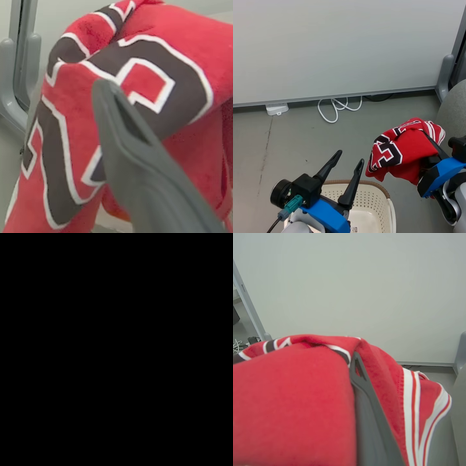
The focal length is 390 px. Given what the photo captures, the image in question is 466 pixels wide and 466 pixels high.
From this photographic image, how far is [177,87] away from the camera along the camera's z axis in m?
0.14

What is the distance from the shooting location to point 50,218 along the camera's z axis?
144 millimetres

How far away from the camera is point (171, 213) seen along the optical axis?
0.232 ft

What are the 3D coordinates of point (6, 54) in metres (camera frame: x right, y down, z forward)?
(-0.252, -0.141, 0.869)

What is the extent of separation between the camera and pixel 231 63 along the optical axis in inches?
6.39

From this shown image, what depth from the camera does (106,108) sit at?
0.09m

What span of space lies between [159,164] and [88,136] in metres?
0.06

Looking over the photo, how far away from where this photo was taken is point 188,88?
0.14m

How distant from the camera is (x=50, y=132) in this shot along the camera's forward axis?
5.54 inches

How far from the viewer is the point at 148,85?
13.8 cm

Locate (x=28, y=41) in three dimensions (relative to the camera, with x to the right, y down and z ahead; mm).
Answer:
(-206, -176, 899)

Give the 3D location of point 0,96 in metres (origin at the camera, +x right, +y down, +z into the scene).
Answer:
(-0.280, -0.044, 0.924)

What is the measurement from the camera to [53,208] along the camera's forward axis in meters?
0.14
